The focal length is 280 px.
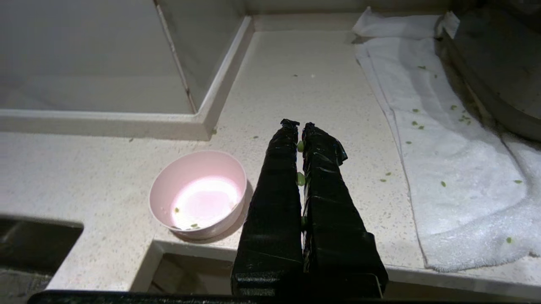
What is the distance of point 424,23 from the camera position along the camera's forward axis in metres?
0.604

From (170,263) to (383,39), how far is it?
60.7cm

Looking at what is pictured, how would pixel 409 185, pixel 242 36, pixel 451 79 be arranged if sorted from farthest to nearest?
pixel 242 36, pixel 451 79, pixel 409 185

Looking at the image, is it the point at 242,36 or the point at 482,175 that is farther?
the point at 242,36

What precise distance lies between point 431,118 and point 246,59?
15.65 inches

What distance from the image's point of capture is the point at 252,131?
0.460 metres

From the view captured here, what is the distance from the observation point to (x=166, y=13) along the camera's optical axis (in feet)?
1.110

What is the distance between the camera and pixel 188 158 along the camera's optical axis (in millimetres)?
371

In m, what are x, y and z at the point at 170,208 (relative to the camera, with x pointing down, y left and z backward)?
(0.070, 0.134, -0.362)

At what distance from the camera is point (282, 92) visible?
0.529 metres

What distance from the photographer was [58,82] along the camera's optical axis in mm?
422

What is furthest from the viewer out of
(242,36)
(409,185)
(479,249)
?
(242,36)

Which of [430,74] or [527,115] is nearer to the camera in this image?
[527,115]

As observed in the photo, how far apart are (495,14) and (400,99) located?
0.166 m

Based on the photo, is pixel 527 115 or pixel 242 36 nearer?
pixel 527 115

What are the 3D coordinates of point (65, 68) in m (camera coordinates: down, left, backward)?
(-0.128, 0.303, -0.400)

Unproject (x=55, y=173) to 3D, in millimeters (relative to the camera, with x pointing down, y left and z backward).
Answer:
(28, 339, -425)

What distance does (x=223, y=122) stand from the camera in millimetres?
481

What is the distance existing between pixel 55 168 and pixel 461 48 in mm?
679

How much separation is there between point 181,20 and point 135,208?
266mm

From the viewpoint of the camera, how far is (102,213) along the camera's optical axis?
0.369 meters

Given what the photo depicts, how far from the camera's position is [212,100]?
465 mm

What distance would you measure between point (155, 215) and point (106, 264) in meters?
0.086
